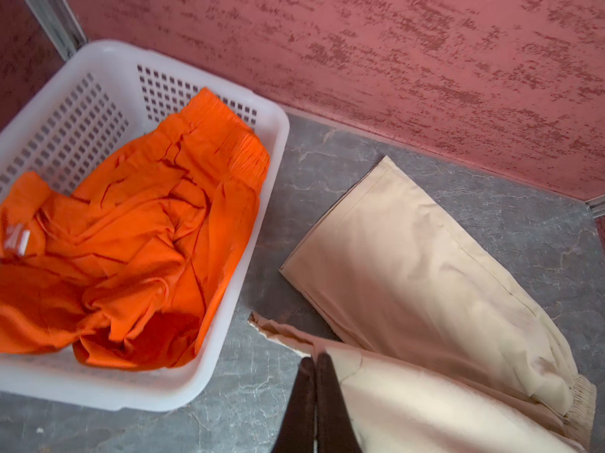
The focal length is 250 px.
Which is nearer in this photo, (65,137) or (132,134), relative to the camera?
(65,137)

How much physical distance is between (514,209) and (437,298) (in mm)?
300

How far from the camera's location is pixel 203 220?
0.362 meters

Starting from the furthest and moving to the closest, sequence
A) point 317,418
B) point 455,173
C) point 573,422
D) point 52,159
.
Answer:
point 455,173 > point 573,422 > point 52,159 > point 317,418

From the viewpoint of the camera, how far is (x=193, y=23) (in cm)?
41.5

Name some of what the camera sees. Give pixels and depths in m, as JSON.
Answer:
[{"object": "orange shorts", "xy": [132, 235], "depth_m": 0.324}, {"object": "white basket", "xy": [265, 117], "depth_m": 0.364}]

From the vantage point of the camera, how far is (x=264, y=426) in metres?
0.319

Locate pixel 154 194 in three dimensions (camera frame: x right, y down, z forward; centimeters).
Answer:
(-18.8, -3.8, 33.7)

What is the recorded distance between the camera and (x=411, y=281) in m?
0.426

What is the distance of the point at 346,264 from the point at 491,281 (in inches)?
11.33

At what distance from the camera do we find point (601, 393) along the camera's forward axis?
42.8 cm

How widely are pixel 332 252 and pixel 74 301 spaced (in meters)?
0.320

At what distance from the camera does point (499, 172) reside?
587 millimetres

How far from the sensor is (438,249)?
1.508 ft

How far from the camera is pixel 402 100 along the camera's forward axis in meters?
0.463

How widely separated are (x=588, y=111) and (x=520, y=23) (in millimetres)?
233

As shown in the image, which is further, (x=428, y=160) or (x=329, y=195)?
(x=428, y=160)

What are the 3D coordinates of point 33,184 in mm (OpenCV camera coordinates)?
(-277, -41, 279)
